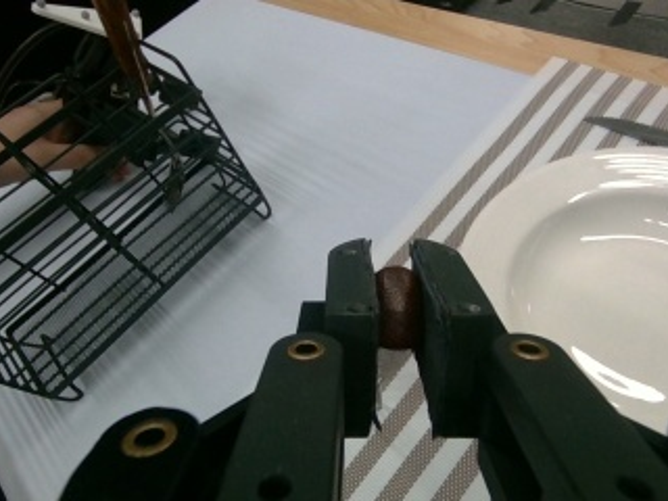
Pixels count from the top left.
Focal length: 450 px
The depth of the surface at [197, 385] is 30.7cm.
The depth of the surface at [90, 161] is 40.4cm.
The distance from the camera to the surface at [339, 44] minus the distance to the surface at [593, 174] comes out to 21.1cm.
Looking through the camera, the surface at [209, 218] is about 39.1cm away.
